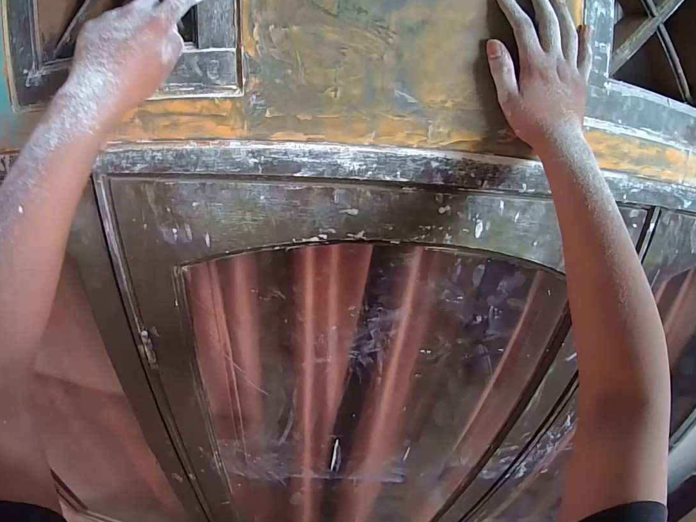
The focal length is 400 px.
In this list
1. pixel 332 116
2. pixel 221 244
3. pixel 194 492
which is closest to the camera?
pixel 332 116

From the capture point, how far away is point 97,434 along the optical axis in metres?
1.163

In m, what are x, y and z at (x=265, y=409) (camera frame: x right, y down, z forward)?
(-0.213, 0.414, 1.028)

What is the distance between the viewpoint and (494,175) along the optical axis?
0.407 m

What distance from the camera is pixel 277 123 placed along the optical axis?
37.6 centimetres

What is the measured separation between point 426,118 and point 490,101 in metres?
0.071

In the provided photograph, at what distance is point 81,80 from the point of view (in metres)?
0.231

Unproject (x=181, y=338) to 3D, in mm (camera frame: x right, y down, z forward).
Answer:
(-244, 120, 549)

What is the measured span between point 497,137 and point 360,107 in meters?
0.148

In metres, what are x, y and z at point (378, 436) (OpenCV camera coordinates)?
(0.095, 0.464, 0.978)

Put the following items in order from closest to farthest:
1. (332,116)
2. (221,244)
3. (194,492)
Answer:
(332,116) < (221,244) < (194,492)

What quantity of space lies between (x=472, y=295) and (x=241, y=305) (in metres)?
0.488

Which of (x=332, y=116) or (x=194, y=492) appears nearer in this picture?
(x=332, y=116)

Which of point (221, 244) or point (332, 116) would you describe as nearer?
point (332, 116)

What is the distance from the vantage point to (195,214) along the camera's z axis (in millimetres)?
439

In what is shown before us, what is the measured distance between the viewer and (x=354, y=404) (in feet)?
2.964

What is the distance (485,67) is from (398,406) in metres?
0.776

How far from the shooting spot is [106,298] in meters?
0.510

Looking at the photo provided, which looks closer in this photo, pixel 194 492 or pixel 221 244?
pixel 221 244

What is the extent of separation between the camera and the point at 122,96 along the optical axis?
0.253 metres

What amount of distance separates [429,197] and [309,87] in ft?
0.586

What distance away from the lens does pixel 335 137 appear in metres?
0.385

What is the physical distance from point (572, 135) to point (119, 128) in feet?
1.554
